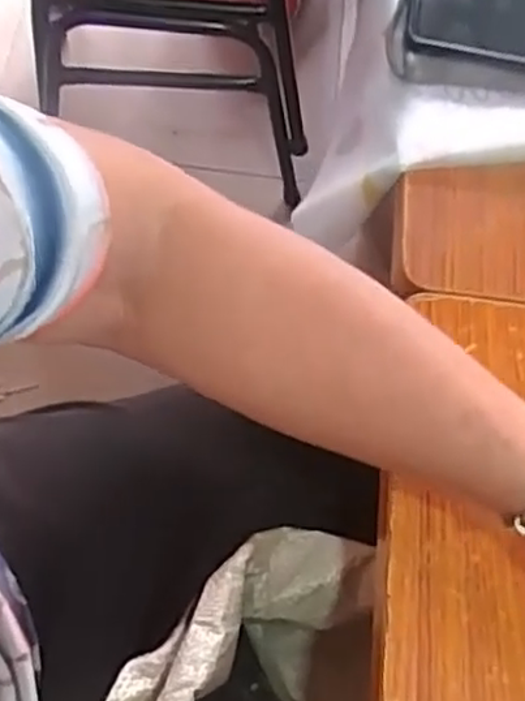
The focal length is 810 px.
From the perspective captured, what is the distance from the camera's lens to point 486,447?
312mm

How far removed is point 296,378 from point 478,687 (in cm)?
17.5

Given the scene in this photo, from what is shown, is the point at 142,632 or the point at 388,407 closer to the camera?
the point at 388,407

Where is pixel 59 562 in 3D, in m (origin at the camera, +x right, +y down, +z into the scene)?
(-0.122, 0.127, 0.486)

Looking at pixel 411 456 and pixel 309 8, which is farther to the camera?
pixel 309 8

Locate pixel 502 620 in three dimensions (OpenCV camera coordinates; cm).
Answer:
(11.6, 13.1, 37.9)

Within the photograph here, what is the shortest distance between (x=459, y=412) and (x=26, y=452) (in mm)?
288

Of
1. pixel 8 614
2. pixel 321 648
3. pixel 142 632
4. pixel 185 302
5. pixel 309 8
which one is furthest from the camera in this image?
pixel 309 8

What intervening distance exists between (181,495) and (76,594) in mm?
86

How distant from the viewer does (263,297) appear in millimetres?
317

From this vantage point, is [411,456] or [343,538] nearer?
[411,456]

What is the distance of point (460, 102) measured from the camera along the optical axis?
0.51m

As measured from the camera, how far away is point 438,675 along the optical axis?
36.8 cm

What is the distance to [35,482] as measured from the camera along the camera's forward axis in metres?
0.49

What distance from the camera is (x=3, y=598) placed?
447 mm

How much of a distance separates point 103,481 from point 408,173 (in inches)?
10.21

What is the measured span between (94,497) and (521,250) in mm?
291

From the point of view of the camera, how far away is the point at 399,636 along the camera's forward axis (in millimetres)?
373

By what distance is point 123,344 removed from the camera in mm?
337

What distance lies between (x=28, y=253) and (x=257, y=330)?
96 millimetres

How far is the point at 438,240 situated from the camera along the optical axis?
0.46 m

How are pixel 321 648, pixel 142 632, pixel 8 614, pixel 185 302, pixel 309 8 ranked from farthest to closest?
pixel 309 8
pixel 321 648
pixel 142 632
pixel 8 614
pixel 185 302

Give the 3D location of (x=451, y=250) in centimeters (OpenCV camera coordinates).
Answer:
(10.7, -5.6, 45.9)
